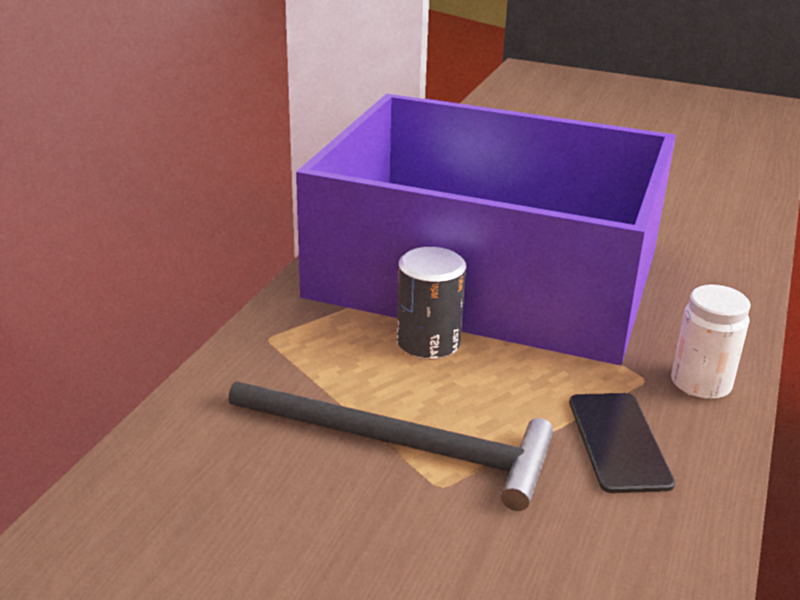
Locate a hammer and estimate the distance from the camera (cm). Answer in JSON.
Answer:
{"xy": [414, 436], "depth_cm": 94.4}

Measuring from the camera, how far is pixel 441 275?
1039 mm

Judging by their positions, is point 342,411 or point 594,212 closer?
point 342,411

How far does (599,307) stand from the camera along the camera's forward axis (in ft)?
3.502

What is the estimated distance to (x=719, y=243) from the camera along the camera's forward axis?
1.362 m

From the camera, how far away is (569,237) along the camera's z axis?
1.039 meters

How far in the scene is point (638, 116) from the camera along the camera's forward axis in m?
1.800

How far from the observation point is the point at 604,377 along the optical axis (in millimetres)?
1073

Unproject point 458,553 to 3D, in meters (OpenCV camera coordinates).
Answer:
(0.051, 0.221, 0.841)

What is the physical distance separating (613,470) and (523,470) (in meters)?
0.096

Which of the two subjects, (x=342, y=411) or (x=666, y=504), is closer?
(x=666, y=504)

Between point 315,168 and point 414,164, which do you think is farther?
point 414,164

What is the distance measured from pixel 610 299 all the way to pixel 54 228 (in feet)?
7.626

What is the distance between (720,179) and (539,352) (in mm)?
623

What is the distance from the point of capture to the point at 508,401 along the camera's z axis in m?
1.031

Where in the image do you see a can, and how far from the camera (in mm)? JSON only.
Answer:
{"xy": [430, 302], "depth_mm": 1051}

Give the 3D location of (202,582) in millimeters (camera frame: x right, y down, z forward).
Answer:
(-165, 236, 805)

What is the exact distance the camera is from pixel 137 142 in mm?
3589

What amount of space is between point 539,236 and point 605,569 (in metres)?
0.375
